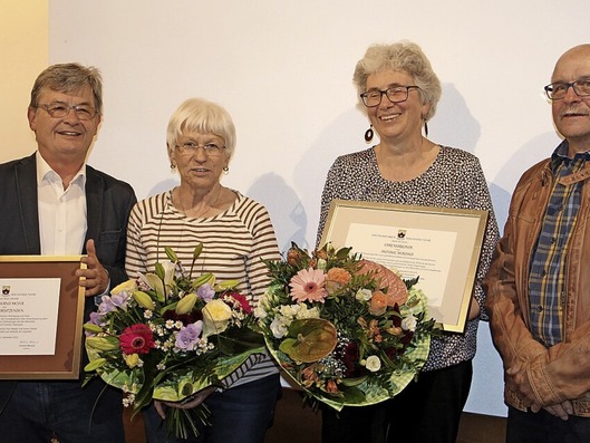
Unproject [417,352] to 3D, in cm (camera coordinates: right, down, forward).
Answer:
(37, 40, 251)

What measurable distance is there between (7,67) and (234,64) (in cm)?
198

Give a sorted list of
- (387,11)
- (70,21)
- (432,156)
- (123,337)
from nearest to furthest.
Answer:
(123,337) → (432,156) → (387,11) → (70,21)

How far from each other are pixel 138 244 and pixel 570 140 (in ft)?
5.09

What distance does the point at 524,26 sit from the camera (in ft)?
11.3

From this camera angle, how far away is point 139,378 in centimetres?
256

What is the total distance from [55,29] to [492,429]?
306 centimetres

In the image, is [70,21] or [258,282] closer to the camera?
[258,282]

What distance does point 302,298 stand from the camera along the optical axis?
2.39 m

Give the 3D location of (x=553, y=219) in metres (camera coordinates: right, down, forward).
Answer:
(0.85, -0.01, 2.69)

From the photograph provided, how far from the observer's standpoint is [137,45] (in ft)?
14.0

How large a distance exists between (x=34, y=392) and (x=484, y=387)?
6.10ft

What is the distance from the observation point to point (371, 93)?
302cm

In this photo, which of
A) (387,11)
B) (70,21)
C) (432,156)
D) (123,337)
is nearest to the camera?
(123,337)

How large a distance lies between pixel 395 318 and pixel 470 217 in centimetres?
59

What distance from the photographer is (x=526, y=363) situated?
2.59 metres

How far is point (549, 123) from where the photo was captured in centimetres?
343

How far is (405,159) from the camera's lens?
3041 mm

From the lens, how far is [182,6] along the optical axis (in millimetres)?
4175

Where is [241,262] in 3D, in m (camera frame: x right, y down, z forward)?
(-0.19, 0.15, 2.89)

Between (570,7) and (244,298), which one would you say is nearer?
(244,298)

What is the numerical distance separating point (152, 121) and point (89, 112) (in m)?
1.05

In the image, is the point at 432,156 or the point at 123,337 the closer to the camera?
the point at 123,337
